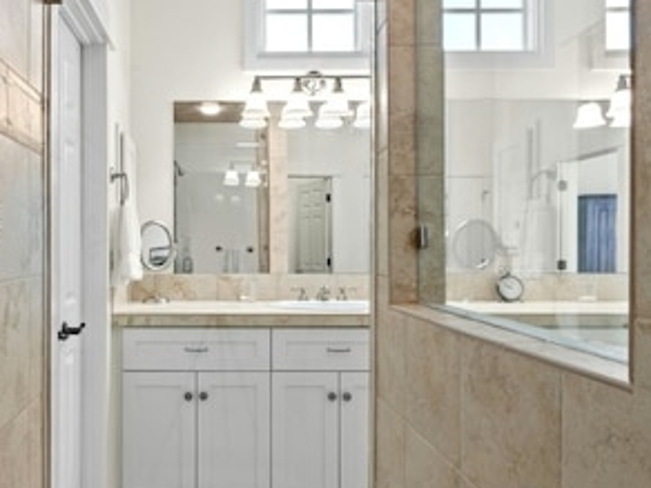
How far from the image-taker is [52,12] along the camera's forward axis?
69.2 inches

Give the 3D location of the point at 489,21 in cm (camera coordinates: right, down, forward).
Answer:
(33, -47, 157)

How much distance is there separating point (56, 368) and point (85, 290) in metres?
0.50

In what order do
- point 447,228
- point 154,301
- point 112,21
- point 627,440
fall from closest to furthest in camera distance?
point 627,440 → point 447,228 → point 112,21 → point 154,301

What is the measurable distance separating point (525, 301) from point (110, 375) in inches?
71.8

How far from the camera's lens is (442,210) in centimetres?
169

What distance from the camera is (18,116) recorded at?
1.47m

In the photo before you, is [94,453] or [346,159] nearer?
[94,453]

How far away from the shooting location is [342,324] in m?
2.90

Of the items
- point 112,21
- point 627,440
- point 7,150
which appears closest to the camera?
point 627,440

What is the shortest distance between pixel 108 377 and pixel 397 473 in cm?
131

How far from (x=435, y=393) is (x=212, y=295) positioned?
1.96m

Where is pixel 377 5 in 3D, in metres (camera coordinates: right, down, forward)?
(0.12, -0.62, 1.89)

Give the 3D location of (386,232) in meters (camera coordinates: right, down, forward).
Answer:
(0.14, -0.03, 1.76)

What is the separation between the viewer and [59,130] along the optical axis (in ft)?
6.47

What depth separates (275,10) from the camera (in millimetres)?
3214

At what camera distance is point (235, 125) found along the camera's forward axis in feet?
10.5

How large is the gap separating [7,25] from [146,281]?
1799mm

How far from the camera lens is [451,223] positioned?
1662mm

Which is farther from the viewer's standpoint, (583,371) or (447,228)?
(447,228)

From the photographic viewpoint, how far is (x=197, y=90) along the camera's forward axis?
10.3ft

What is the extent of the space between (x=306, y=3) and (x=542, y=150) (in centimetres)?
214
